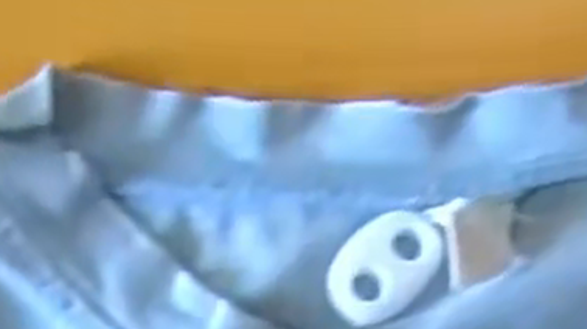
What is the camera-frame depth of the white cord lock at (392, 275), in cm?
20.6
